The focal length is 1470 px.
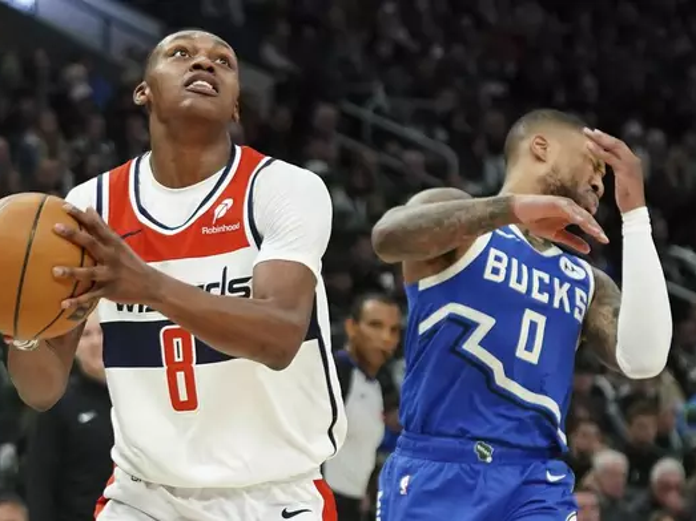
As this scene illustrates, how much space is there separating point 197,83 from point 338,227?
10.1 m

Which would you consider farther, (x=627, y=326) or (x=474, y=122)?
(x=474, y=122)

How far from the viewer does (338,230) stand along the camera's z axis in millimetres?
13946

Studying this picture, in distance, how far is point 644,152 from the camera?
18.3 m

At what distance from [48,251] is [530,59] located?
17418mm

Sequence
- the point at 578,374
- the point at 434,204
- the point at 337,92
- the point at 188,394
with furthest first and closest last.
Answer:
the point at 337,92, the point at 578,374, the point at 434,204, the point at 188,394

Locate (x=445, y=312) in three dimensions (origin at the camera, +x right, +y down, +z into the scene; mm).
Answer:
(325, 176, 4912)

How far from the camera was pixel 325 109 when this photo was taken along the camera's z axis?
15764 millimetres

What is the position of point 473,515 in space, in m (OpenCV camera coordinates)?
(0.41, 0.83, 4.80)

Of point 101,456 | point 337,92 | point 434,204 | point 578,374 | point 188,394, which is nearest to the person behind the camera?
point 188,394

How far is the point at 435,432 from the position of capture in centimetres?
495

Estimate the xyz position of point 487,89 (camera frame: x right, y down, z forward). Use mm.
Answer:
(1793, -2195, 18859)

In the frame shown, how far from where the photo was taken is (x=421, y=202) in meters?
4.90

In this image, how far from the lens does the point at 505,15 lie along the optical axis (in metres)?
20.8

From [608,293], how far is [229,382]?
183 centimetres

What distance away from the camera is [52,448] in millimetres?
5709

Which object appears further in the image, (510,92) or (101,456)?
(510,92)

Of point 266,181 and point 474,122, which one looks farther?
point 474,122

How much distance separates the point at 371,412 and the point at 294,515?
4.22 m

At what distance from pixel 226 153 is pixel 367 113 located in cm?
1317

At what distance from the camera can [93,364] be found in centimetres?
591

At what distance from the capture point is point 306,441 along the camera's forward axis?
390cm

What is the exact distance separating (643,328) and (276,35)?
13812 millimetres
